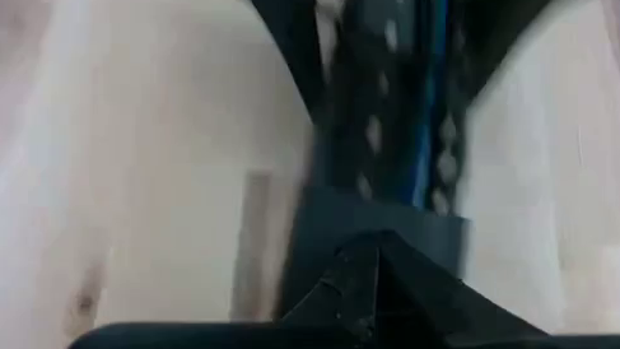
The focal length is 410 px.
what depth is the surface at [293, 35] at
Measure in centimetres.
14 cm
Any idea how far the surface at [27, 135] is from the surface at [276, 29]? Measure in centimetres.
11 cm
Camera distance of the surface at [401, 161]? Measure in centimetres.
12 cm
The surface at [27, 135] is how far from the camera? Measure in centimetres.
17 cm
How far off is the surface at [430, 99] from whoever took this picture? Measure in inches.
5 in
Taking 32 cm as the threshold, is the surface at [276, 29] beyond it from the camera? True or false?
False
